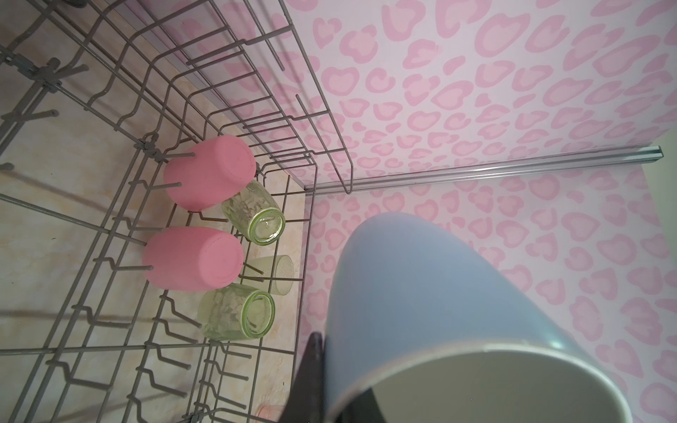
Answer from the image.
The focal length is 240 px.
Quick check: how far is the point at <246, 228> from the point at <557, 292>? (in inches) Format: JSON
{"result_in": 30.2}
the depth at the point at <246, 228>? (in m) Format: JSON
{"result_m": 0.358}
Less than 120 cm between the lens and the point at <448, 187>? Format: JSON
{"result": true}
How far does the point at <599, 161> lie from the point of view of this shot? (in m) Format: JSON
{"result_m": 0.624}
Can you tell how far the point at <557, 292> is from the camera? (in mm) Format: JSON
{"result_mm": 602}
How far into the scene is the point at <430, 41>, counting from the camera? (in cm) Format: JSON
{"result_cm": 38.8}
